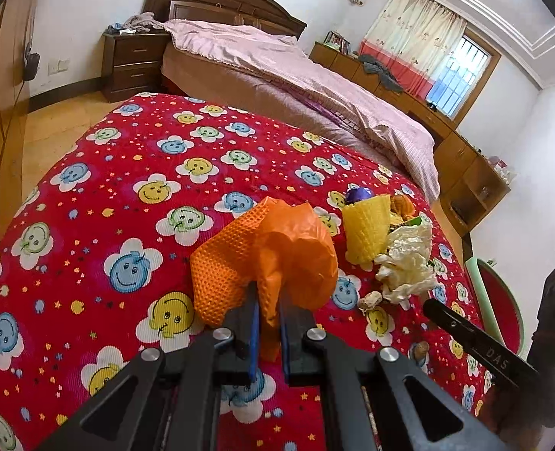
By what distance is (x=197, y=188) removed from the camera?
19.5cm

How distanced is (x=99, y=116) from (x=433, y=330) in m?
1.735

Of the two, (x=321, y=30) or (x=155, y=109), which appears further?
(x=321, y=30)

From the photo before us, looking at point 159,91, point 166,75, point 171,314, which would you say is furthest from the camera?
point 159,91

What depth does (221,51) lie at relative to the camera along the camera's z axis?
1062 mm

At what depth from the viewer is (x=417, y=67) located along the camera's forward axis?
2.268 metres

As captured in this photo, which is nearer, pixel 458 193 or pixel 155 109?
pixel 155 109

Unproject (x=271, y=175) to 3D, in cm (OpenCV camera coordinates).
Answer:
(-0.7, -5.4, 24.9)

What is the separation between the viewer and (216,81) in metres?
1.059

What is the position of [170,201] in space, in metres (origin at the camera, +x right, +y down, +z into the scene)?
(-0.085, -0.020, 0.173)

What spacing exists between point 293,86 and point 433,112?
2525 millimetres

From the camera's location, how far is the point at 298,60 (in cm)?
167.2

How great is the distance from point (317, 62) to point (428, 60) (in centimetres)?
166.5

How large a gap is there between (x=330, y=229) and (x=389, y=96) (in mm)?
3192

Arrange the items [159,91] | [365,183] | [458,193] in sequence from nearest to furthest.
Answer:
[365,183] → [159,91] → [458,193]

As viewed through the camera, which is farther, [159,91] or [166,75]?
[159,91]

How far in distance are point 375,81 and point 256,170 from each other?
10.628 feet

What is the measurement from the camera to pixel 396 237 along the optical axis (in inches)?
7.75

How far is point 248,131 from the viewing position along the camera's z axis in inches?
11.74

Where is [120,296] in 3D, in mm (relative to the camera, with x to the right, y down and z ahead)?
(-94, 43, 114)

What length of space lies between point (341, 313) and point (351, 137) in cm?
82.9

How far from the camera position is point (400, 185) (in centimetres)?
39.6

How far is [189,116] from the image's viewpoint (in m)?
0.274
